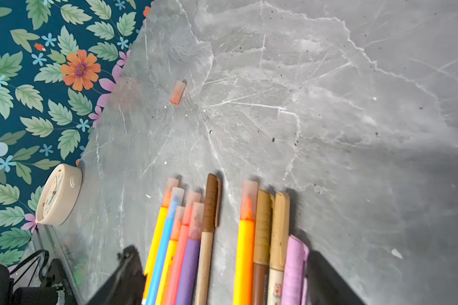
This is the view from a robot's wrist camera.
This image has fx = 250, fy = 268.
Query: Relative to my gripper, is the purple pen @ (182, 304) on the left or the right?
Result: Left for the purple pen @ (182, 304).
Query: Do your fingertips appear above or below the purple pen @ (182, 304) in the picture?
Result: In the picture, the fingertips are above the purple pen @ (182, 304).
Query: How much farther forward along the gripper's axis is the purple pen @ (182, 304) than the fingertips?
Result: About 3.1 inches, forward only.
